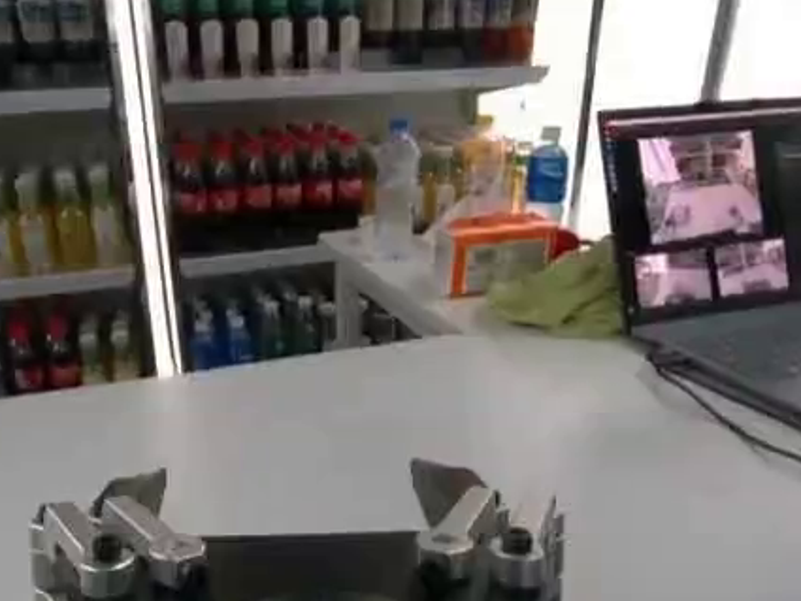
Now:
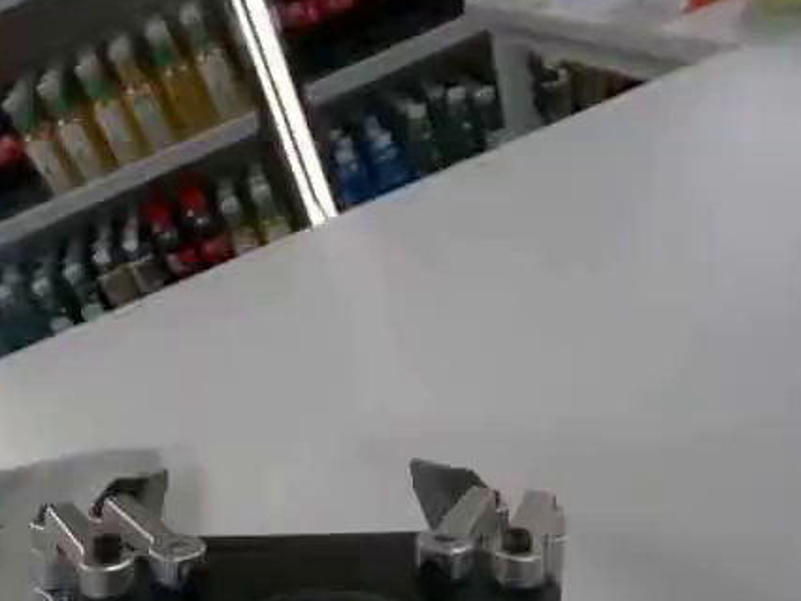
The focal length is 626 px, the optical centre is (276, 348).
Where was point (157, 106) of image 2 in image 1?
[45, 237]
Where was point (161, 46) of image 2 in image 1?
[65, 190]
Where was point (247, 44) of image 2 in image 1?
[138, 211]
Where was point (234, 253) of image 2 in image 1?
[81, 382]
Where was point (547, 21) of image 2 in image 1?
[366, 272]
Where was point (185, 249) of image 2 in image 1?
[34, 368]
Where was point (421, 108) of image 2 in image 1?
[274, 305]
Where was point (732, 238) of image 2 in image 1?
[400, 465]
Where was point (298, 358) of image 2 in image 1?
[74, 484]
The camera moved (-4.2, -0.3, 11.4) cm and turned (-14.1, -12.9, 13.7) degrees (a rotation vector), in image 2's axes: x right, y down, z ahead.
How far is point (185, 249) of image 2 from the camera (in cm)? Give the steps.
Match in image 1: (34, 368)
Lens distortion: small
Without the rotation = (34, 368) rotated by (14.1, 12.9, -13.7) degrees = (176, 255)
Disparity in x = 176 - 185 = -9 px, too small to triangulate
Estimated depth: about 129.3 cm
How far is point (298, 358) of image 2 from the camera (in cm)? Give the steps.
Match in image 1: (74, 484)
Lens distortion: small
Without the rotation = (74, 484) rotated by (14.1, 12.9, -13.7) degrees = (241, 351)
Disparity in x = 241 - 298 = -57 px
Pixels from centre = 241 - 276 = -35 px
Depth = (focal length * move right - pixels from centre * move ahead) / disparity = (626 * (-4.2) - (-35) * 11.4) / (-57) = (-2629.2 - (-399)) / (-57) = -2230.2 / (-57) = 39.1 cm
